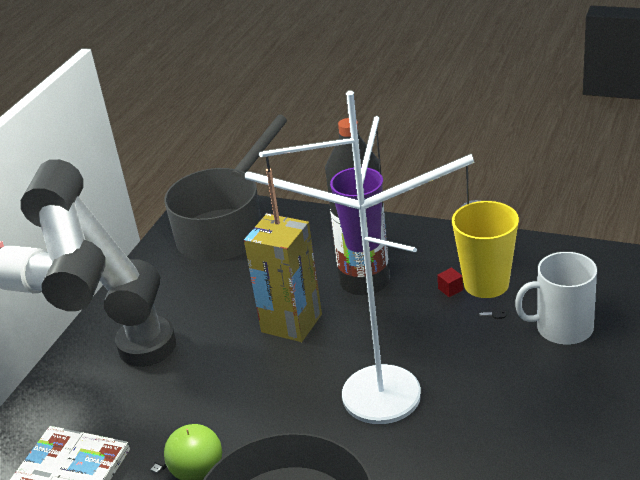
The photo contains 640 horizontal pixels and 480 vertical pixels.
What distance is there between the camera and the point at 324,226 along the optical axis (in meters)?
1.965

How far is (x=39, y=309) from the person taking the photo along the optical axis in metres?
1.989

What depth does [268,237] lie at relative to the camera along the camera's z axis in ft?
5.330

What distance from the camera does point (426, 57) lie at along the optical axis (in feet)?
14.134

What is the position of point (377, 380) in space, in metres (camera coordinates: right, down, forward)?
(0.085, 0.209, 1.565)

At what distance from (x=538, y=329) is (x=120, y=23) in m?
3.695

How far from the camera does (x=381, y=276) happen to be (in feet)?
5.839

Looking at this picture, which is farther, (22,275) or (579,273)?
(579,273)

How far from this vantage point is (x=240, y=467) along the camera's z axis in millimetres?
1472

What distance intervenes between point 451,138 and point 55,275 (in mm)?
2481

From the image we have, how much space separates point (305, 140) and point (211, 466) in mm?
2509

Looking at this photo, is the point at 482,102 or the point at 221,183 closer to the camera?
the point at 221,183

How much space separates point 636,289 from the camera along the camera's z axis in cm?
172.3

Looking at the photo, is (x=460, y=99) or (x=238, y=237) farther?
(x=460, y=99)

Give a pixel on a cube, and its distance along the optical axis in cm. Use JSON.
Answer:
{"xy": [450, 282], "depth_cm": 174.3}

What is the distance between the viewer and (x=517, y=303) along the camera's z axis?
162.6 centimetres

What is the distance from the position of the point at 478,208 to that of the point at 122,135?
2.846 metres

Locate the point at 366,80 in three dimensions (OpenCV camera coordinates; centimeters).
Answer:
(18.6, -63.7, 420.3)
